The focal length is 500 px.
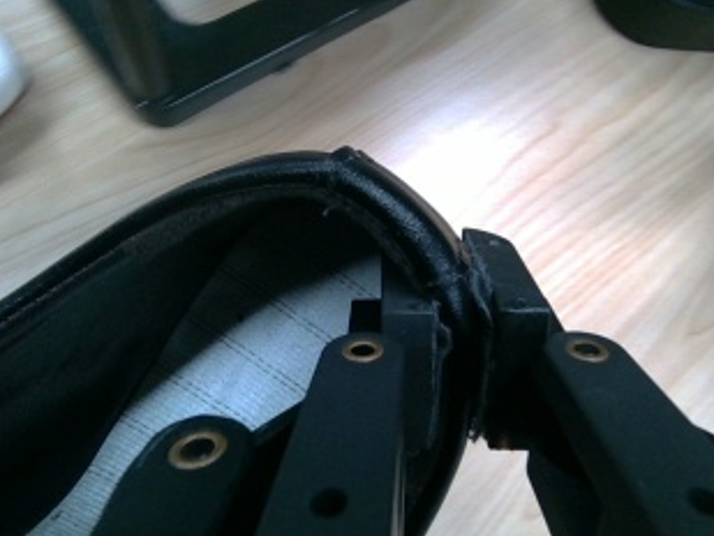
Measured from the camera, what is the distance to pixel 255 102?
0.234 m

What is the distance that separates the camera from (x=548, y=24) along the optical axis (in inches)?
11.07

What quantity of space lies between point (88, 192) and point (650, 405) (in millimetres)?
213

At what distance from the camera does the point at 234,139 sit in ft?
0.746

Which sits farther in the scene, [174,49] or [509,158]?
[509,158]

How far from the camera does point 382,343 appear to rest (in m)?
0.078

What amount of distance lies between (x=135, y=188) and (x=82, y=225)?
2.5cm

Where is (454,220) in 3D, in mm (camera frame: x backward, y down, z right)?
(-237, -23, 47)

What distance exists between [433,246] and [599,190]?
0.689ft

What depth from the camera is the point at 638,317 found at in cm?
24.2

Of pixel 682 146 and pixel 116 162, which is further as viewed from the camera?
pixel 682 146

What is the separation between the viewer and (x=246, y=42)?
0.228 m

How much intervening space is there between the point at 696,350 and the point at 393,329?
0.235 meters

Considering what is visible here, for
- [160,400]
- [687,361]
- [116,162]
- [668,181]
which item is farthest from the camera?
[668,181]

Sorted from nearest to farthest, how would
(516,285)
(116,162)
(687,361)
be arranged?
(516,285) → (116,162) → (687,361)

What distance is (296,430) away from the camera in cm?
6.1

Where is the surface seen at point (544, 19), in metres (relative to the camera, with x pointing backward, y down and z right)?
(-0.281, -0.144, 0.109)

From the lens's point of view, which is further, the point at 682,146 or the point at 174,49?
the point at 682,146

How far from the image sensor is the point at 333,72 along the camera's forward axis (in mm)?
246

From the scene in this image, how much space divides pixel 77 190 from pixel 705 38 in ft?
1.143

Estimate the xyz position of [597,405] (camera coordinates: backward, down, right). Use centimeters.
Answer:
(-6.2, 1.8, 3.1)

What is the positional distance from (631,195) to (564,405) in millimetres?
237

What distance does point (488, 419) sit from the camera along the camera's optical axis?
0.086 metres
